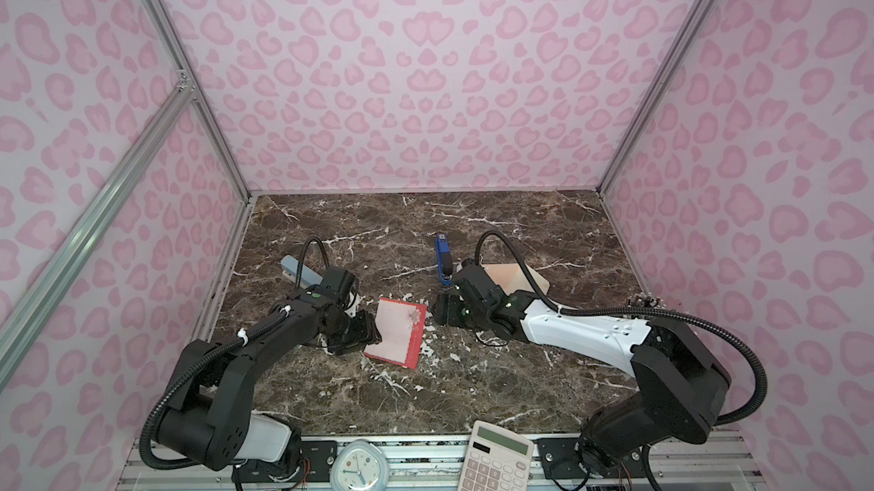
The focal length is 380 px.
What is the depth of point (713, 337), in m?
0.85
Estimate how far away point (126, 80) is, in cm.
77.4
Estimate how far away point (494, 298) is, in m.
0.68
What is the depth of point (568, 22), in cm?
87.8
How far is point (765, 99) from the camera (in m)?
0.72
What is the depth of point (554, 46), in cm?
92.0
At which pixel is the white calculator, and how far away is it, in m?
(496, 468), 0.721 m
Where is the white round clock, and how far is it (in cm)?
(359, 471), 71.3 cm
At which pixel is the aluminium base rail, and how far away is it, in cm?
(422, 463), 75.3 cm
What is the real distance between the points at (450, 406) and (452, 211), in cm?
57.1
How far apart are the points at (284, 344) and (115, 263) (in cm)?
44.5
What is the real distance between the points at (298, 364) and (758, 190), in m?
1.04
